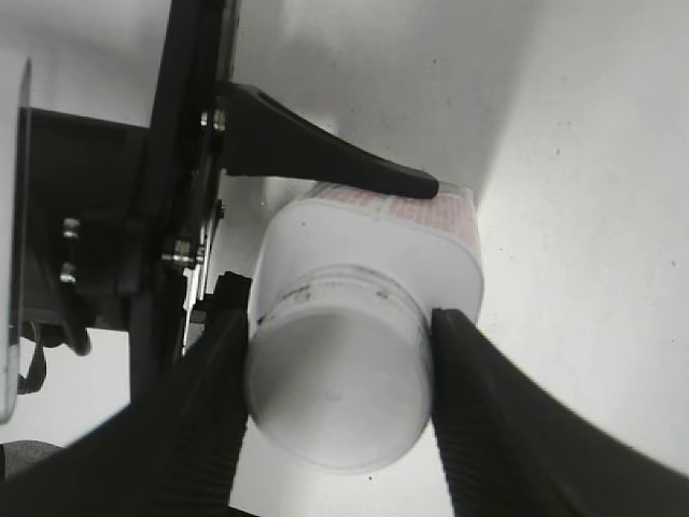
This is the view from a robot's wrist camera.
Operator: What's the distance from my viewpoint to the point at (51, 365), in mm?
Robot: approx. 300 mm
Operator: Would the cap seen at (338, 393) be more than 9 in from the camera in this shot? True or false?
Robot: false
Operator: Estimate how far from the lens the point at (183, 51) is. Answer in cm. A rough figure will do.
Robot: approx. 15 cm
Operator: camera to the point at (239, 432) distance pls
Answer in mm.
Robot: approx. 108 mm
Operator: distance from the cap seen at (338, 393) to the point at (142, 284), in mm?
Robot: approx. 66 mm
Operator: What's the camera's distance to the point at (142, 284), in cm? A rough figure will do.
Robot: approx. 14 cm
